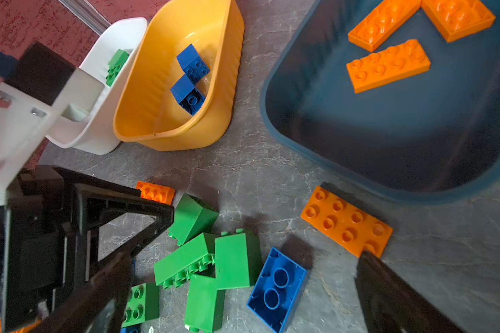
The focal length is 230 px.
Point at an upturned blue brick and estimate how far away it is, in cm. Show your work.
Pixel: (277, 289)
Edges: (256, 282), (296, 300)
Size in pixels = √((296 - 256)² + (300 - 282)²) = 44 px
Real size ≈ 3.3 cm
Distance = focal length · real size / size in pixels = 230 · 3.3 / 44 = 17.2 cm
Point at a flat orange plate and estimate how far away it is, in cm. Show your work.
Pixel: (345, 220)
Edges: (336, 242), (356, 207)
Size in pixels = √((356 - 336)² + (242 - 207)²) = 40 px
Real size ≈ 3.2 cm
Distance = focal length · real size / size in pixels = 230 · 3.2 / 40 = 18.4 cm
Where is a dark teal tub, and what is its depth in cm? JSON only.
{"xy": [306, 122], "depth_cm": 24.6}
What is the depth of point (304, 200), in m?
0.219
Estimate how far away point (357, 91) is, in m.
0.231
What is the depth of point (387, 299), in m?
0.072
